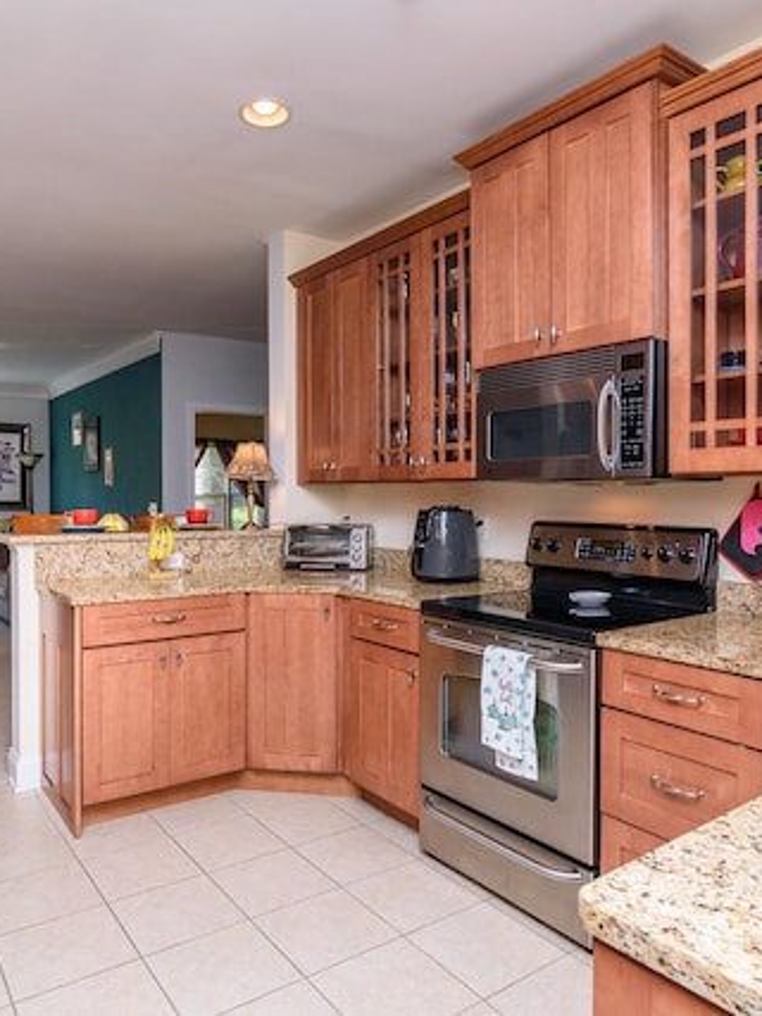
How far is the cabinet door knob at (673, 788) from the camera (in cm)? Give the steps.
Edge pixels: (649, 780), (704, 797)
Actual size ≈ 14.4 cm
Size in pixels = sqrt((704 - 649)^2 + (797 - 780)^2) = 58 px
Focal length ≈ 750 px
Distance from the camera = focal length * actual size / size in pixels = 750 * 14.4 / 58 = 186.2 cm
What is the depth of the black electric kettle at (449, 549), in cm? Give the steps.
Edge pixels: (445, 505), (445, 583)
Actual size ≈ 32.9 cm
Size in pixels = 583 - 505 = 78 px
Distance from the camera = focal length * actual size / size in pixels = 750 * 32.9 / 78 = 316.3 cm
